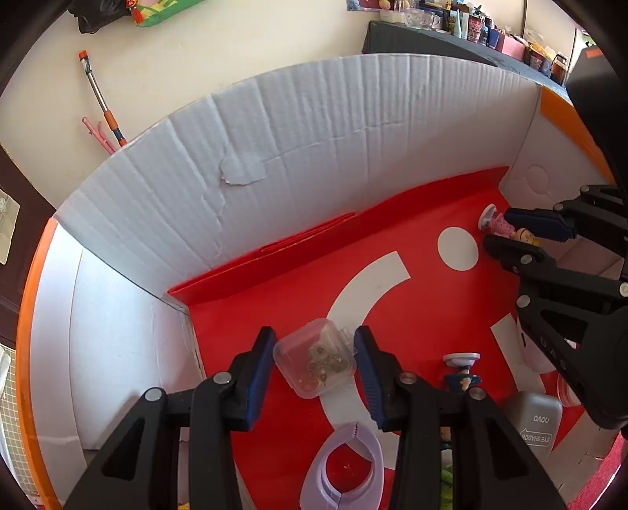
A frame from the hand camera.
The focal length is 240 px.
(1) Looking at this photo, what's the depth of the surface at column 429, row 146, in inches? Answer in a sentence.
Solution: Relative to the camera, the surface at column 429, row 146 sits at a depth of 4.1 inches.
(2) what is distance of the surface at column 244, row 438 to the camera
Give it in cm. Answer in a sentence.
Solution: From the lens, the surface at column 244, row 438 is about 10.8 centimeters away.
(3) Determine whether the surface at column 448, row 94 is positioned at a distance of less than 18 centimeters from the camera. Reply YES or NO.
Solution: YES.
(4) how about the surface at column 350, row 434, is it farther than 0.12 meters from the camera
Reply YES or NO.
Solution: NO.
